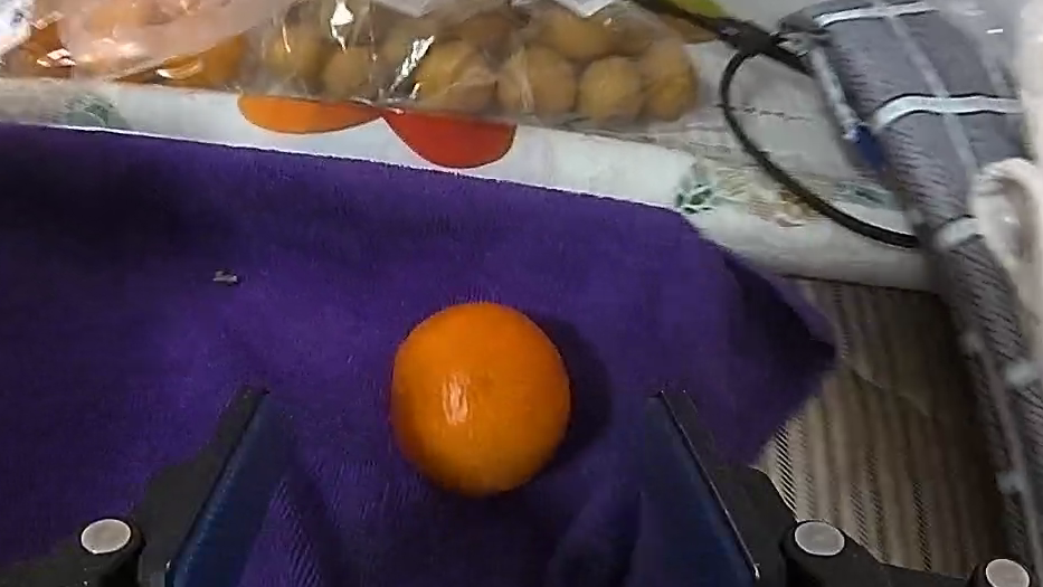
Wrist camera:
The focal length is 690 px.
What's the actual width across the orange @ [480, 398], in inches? 1.6 in
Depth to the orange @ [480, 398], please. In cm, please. 13.4 cm
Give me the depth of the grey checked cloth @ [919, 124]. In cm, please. 17.3 cm
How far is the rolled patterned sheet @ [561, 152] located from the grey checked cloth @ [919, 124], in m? 0.112 m
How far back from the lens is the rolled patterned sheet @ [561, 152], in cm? 19.2 cm
